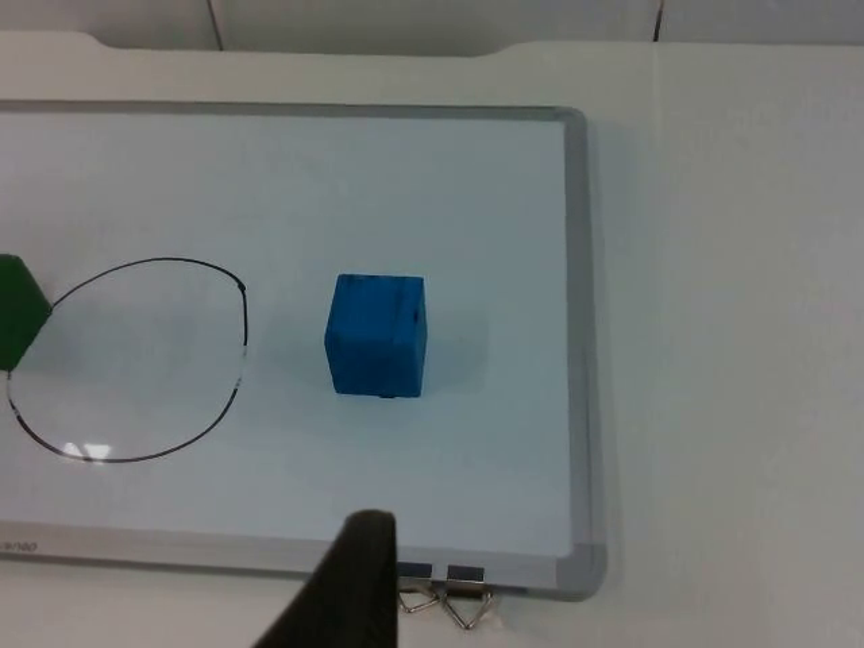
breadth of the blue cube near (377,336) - 5.6 cm
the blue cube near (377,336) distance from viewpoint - 43.2 cm
